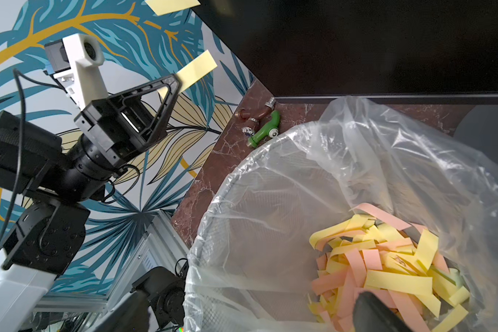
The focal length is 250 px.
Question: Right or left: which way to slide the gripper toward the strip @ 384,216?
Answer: Right.

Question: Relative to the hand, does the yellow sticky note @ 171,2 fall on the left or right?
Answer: Left.

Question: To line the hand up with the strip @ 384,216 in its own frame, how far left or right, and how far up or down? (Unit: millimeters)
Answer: Right: 161 millimeters and down: 100 millimeters.

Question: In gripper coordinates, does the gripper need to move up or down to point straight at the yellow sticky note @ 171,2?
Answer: Up.

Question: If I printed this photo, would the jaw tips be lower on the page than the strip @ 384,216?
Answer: Yes.

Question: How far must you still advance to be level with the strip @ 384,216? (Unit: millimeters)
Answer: 180 millimeters.

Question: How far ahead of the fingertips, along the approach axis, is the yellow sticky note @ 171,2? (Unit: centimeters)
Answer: 23.2 centimeters.

